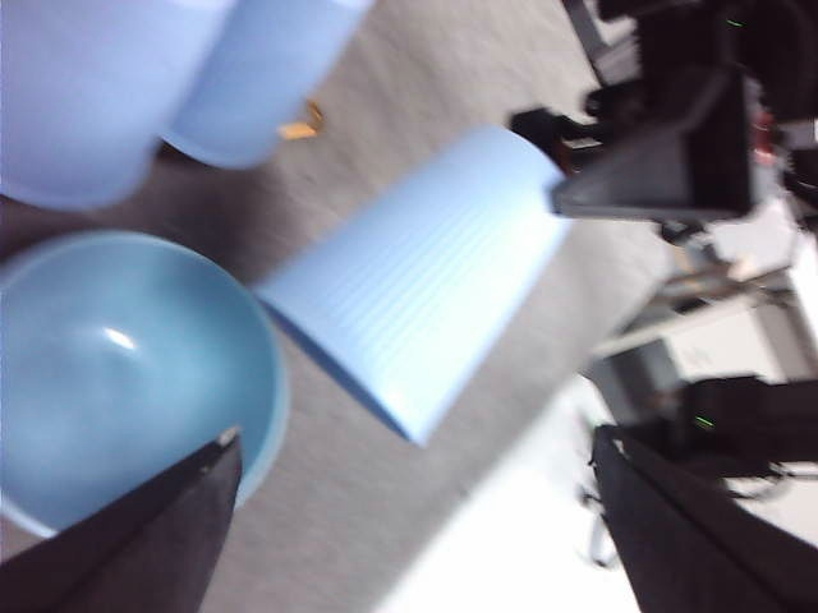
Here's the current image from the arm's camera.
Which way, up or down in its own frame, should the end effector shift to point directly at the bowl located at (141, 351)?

down

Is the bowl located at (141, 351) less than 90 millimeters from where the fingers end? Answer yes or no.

no

